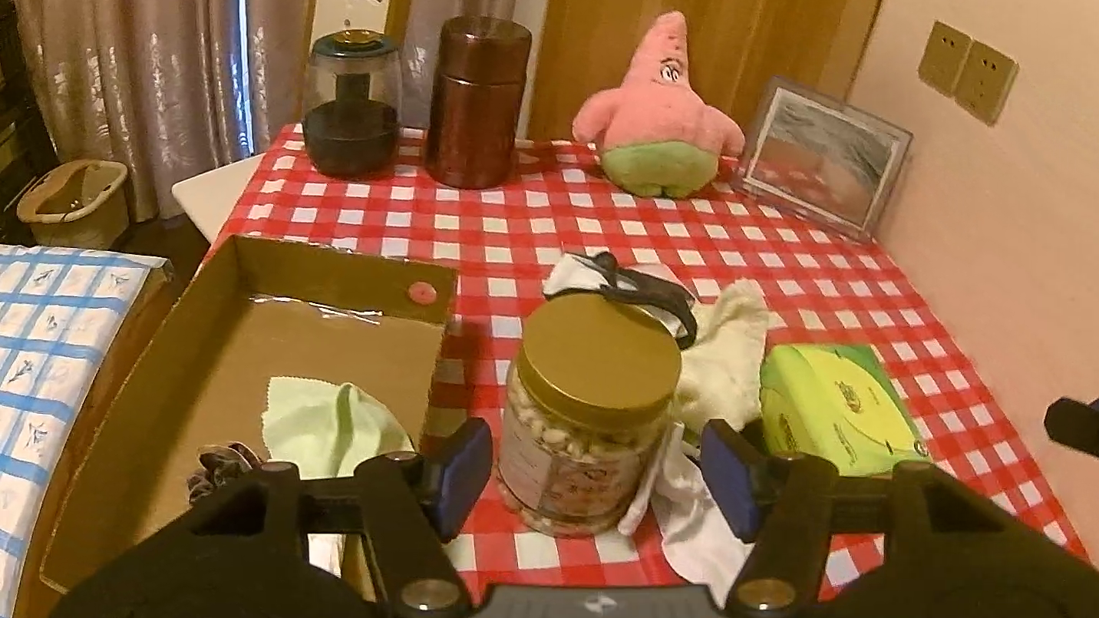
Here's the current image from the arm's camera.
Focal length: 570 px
(1) If the box drawn around the green packet seen at <829, 402> is expanded until it covers the jar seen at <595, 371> too, which vertical edge of the box stays where it was, the left or right one?
Solution: right
(2) Suppose the camera faces due south. Is the jar on the east or west side of the green packet seen at <829, 402>?
Solution: east
(3) Which half of the frame is the better place to drop a tool that must not touch the part of the cardboard box seen at <262, 312>, right or left?
Solution: right
(4) Which side should I shove the green cloth seen at <321, 427> from, left or right, so it slides out of the frame across the more distant side edge?
Solution: left
